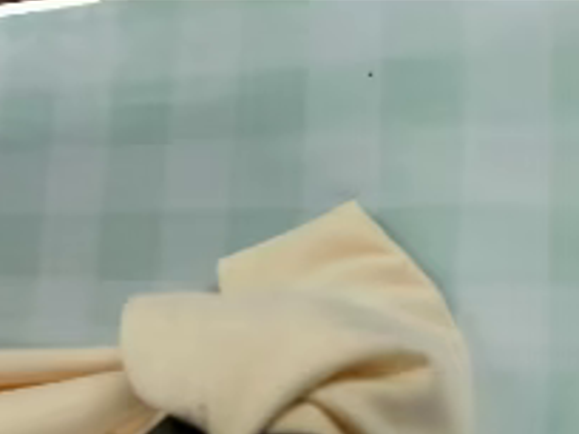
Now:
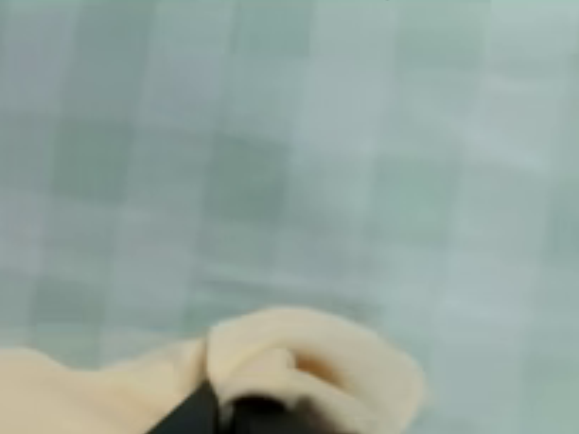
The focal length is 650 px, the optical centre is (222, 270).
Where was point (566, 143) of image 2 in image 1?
out of view
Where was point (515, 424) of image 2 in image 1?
out of view
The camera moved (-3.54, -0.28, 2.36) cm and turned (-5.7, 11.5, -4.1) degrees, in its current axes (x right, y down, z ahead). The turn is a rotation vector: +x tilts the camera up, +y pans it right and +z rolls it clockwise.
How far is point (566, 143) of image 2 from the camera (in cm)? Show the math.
In image 1: out of view, so can't triangulate
Estimated depth ≈ 29.8 cm
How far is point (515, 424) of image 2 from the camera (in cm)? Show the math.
In image 1: out of view, so can't triangulate
Estimated depth ≈ 29.9 cm
